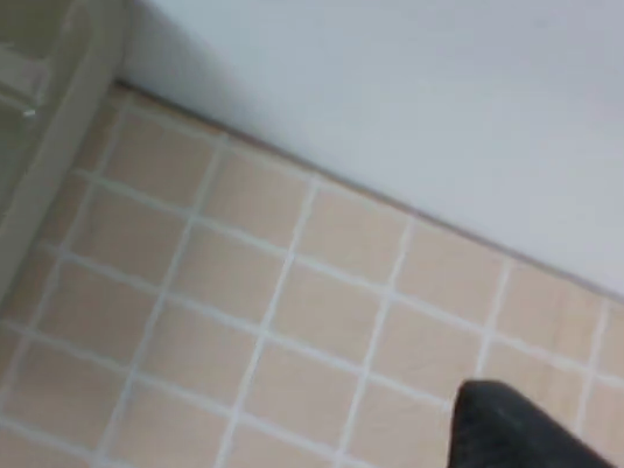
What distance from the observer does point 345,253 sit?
489mm

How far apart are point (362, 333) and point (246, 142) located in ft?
0.34

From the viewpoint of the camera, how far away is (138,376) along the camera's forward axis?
450 millimetres

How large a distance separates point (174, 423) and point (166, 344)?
3.3 centimetres

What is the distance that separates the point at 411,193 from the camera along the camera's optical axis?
492mm

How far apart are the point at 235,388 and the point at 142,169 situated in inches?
4.21

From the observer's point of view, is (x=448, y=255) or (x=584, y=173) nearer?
(x=584, y=173)

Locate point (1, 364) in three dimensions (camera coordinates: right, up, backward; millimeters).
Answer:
(-130, -56, -437)

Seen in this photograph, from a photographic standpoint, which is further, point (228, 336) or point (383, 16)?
point (228, 336)

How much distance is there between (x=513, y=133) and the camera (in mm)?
417

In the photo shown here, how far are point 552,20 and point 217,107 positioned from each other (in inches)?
7.11

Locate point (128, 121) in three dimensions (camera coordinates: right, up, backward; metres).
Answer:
(-0.084, 0.052, -0.483)

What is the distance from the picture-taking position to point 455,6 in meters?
0.36

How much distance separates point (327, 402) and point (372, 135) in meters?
0.12

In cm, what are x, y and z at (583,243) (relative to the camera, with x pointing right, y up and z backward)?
(11.6, -0.4, -47.8)

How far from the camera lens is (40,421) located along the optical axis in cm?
43.5

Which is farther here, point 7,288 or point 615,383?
point 615,383

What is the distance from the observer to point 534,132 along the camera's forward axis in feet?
1.35

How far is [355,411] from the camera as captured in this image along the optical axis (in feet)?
1.53

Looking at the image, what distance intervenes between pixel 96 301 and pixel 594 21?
0.23 m

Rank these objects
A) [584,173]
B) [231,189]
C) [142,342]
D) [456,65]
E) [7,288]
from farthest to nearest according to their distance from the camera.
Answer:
[231,189], [142,342], [584,173], [456,65], [7,288]

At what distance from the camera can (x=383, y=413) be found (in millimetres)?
471

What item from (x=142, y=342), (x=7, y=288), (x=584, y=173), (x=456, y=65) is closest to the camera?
(x=7, y=288)
